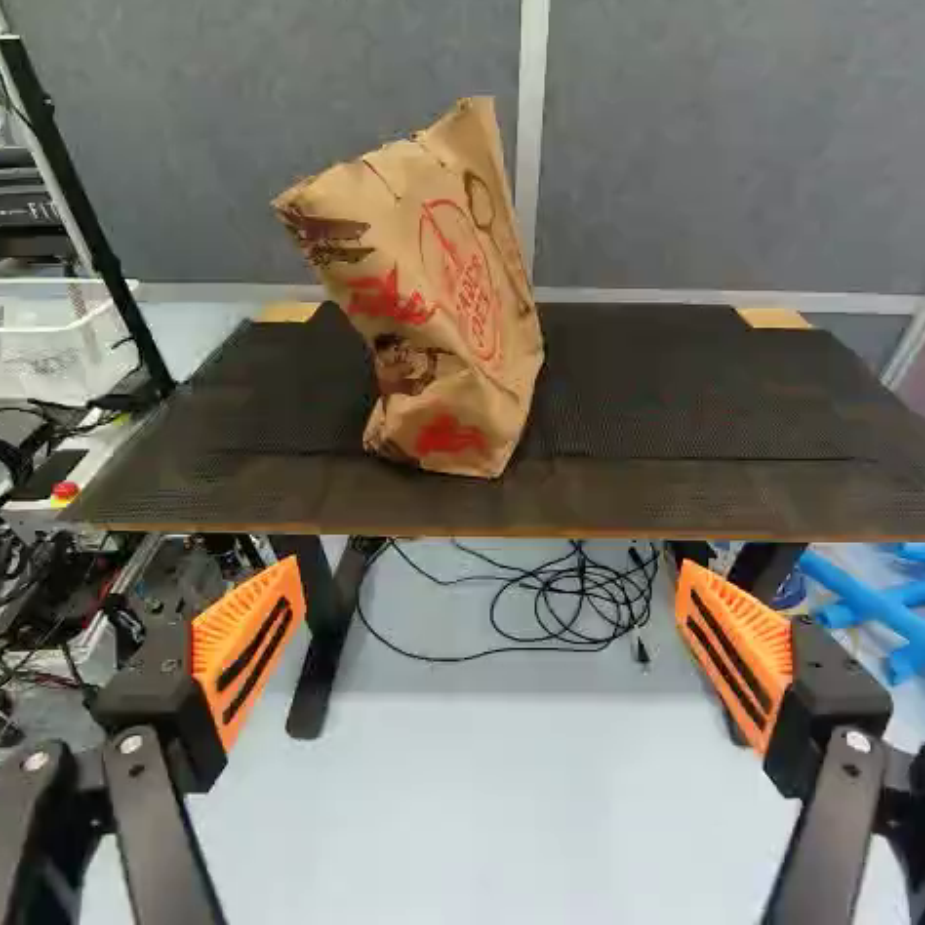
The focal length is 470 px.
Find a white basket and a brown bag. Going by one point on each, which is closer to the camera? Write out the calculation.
White basket: pixel (0, 338), depth ≈ 64.0 cm
Brown bag: pixel (447, 387), depth ≈ 46.4 cm
Comparison: 46.4 < 64.0
Closer: brown bag
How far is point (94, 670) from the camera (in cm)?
63.3
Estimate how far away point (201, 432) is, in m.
0.617
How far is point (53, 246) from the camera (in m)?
2.824
